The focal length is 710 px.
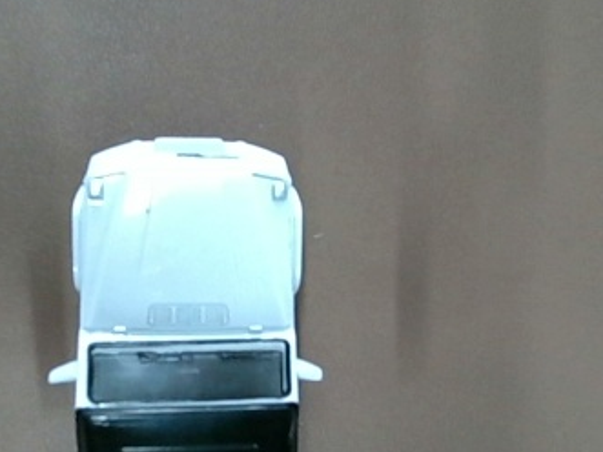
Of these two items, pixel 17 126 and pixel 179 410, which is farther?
pixel 17 126

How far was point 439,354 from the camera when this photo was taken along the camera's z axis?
192 mm

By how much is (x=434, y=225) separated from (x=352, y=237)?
0.02m

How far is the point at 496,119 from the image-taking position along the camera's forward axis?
187mm

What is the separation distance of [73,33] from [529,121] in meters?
0.12

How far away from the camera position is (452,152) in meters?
0.19

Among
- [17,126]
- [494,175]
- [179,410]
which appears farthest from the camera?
[494,175]

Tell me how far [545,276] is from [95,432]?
4.92 inches

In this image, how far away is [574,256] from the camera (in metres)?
0.20

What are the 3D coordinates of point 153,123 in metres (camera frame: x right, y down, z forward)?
(-0.037, -0.025, 0.173)

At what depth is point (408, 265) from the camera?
0.617ft

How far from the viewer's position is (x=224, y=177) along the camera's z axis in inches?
5.87

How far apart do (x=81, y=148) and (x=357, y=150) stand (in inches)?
2.73

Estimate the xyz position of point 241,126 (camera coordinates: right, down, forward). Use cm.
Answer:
(-1.5, -2.5, 17.7)

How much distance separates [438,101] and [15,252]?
0.11 m

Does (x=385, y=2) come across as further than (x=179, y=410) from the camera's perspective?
Yes

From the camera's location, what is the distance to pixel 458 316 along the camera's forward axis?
0.630 ft

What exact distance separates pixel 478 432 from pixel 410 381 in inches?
0.99

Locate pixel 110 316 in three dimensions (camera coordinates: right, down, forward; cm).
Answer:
(-4.0, 1.9, 14.3)

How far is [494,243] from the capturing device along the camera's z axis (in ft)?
0.63

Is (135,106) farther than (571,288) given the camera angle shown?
No

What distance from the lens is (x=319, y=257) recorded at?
0.603ft

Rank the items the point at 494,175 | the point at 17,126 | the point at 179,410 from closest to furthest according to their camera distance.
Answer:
the point at 179,410
the point at 17,126
the point at 494,175
